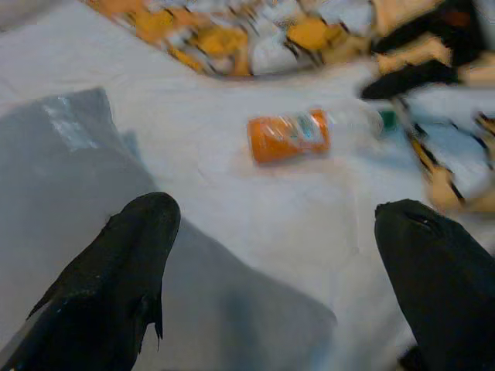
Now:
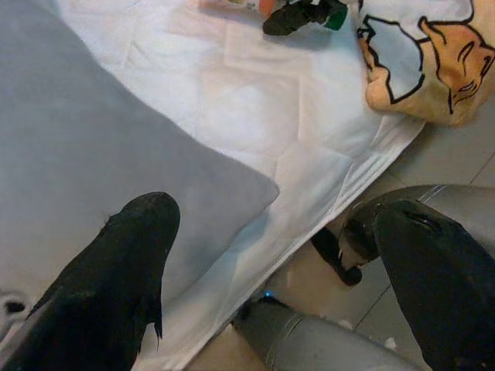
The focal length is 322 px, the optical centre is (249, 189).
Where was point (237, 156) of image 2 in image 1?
[291, 272]
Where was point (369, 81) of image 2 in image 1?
[430, 181]
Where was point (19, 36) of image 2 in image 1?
[91, 181]
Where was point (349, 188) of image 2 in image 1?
hidden
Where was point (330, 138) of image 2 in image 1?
hidden
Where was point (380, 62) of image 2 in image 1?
[439, 164]
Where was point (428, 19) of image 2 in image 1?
[486, 115]
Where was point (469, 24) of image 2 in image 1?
out of view
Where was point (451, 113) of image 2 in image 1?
out of view
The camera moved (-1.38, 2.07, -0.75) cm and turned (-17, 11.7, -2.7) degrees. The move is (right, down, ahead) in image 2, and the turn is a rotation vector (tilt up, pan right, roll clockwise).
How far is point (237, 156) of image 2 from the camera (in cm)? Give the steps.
In image 1: (291, 272)
Lens distortion: small
Without the rotation = (291, 272) rotated by (17, -11.7, 2.7) degrees = (223, 175)
Shift in y = 175 − 156 = 19 px
Pixels from centre = 175 − 189 = -14 px
Depth = (focal length × move down − pixels from centre × move ahead) ÷ shift = (322 × 2.07 − (-14) × (-0.75)) ÷ 19 = (666.54 − 10.5) ÷ 19 = 656.04 ÷ 19 = 34.5 cm
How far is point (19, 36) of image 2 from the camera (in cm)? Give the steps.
In image 1: (91, 181)
Lens distortion: small
Without the rotation = (91, 181) rotated by (17, -11.7, 2.7) degrees = (-12, 62)
Shift in x = -12 − 19 = -31 px
Pixels from centre = -12 − 249 = -261 px
Depth = (focal length × move right − pixels from centre × move ahead) ÷ shift = (322 × (-1.38) − (-261) × (-0.75)) ÷ (-31) = (-444.36 − 195.75) ÷ (-31) = -640.11 ÷ (-31) = 20.6 cm
